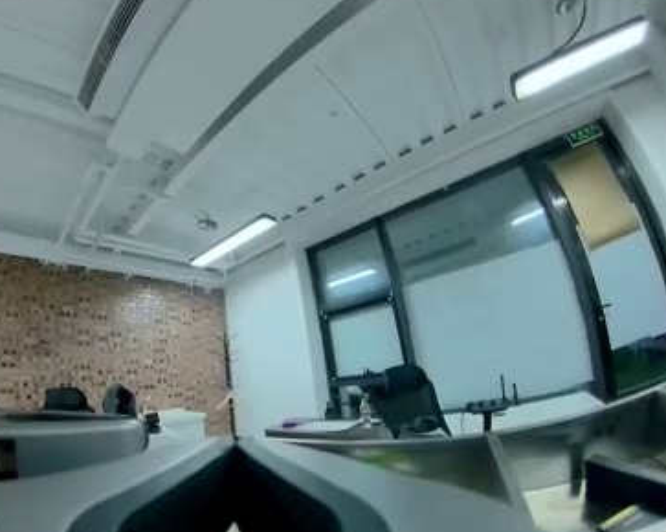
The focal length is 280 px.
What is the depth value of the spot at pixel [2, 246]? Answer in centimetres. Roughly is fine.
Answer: 155
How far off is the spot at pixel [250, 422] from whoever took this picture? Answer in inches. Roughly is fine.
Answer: 125
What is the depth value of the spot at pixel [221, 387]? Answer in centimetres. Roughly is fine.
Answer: 350
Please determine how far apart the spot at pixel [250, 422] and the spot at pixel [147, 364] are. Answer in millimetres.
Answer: 1559
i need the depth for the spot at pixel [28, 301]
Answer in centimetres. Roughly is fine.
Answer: 170
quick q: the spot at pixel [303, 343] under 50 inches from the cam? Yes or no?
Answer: No.
